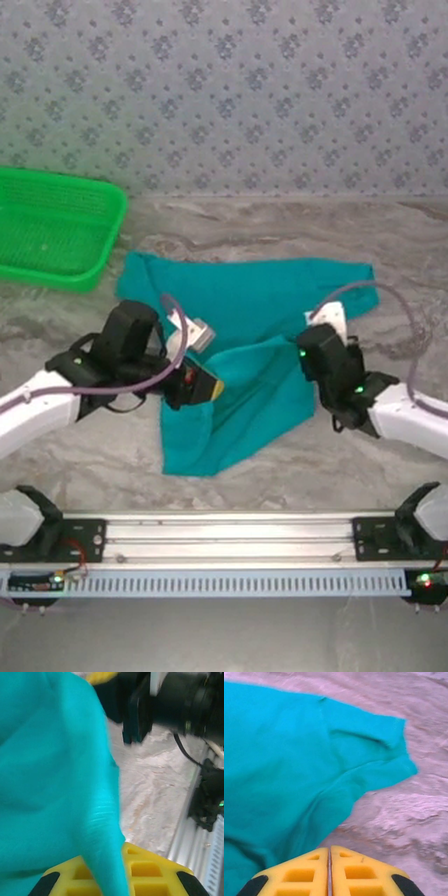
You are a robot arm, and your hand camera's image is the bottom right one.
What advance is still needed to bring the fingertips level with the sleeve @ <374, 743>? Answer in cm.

19.8cm

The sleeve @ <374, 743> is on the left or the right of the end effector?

right

